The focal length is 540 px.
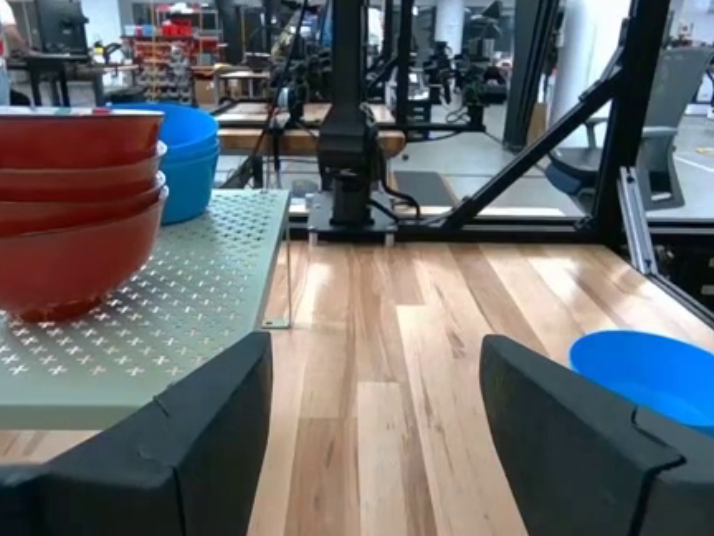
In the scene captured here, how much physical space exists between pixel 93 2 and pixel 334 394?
4630mm

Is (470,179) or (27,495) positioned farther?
(470,179)

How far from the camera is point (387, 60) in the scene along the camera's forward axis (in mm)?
2214

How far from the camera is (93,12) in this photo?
13.223ft

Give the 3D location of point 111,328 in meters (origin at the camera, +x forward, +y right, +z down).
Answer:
(0.249, -0.116, 0.029)

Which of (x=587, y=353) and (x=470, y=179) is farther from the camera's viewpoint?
(x=470, y=179)

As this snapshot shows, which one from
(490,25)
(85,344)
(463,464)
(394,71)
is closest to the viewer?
(85,344)

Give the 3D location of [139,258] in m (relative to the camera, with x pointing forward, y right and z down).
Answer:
(0.249, -0.103, -0.004)

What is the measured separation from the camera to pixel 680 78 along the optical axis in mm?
2167

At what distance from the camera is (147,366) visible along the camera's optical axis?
0.720ft

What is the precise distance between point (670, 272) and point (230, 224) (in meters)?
0.652

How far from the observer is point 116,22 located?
13.290 ft

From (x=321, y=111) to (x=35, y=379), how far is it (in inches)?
64.84

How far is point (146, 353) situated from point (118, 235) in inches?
2.06

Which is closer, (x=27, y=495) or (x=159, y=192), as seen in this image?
(x=27, y=495)

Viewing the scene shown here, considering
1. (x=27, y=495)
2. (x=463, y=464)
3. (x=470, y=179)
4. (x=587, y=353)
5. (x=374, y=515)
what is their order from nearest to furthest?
(x=27, y=495), (x=374, y=515), (x=463, y=464), (x=587, y=353), (x=470, y=179)

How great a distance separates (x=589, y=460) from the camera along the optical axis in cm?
7.2

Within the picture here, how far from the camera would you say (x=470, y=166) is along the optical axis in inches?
148.13

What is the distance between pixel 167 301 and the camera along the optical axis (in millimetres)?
276

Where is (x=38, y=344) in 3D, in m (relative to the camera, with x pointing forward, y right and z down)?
(0.233, -0.142, 0.034)

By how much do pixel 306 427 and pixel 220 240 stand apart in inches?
5.94

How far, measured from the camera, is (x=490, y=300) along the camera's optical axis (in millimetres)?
599

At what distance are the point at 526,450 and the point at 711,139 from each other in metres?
5.129
